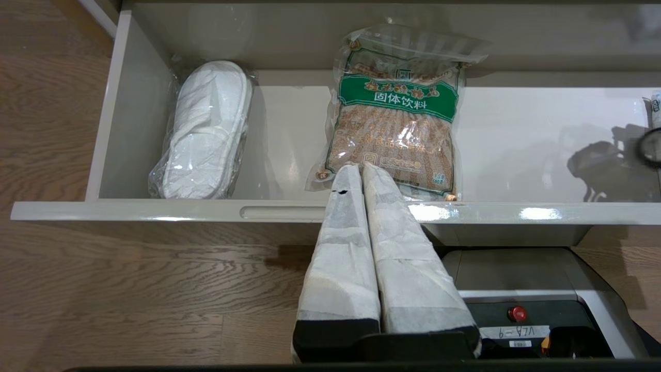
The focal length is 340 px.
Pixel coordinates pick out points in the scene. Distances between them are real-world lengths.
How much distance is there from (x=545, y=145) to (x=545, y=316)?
12.66 inches

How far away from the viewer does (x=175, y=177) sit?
1.427ft

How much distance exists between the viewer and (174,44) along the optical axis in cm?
52.6

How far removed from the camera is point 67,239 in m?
0.913

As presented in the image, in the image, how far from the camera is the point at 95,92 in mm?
1027

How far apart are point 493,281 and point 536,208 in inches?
15.18

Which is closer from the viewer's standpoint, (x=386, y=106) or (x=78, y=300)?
(x=386, y=106)

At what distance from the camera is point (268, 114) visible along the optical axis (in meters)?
0.574

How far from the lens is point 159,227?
37.1 cm

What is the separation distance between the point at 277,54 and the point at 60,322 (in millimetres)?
878

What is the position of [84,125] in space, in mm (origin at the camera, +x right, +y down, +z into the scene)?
(-732, -195, 1001)

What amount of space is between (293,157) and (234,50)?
0.194m

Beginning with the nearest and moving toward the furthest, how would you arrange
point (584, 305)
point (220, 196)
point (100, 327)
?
point (220, 196), point (584, 305), point (100, 327)

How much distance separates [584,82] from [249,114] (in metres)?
0.585

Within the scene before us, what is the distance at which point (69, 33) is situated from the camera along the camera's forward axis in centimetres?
108.0

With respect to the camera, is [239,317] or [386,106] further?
[239,317]

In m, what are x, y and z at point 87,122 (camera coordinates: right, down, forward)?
(-0.725, -0.205, 1.003)

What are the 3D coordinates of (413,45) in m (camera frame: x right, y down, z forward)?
(0.125, -0.219, 0.505)

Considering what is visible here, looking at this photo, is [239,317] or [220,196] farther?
[239,317]

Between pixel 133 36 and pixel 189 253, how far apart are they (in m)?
0.592

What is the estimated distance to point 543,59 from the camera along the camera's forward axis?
0.554m

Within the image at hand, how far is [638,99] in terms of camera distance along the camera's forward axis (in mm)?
578

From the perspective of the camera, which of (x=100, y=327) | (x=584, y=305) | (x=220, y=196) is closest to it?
(x=220, y=196)
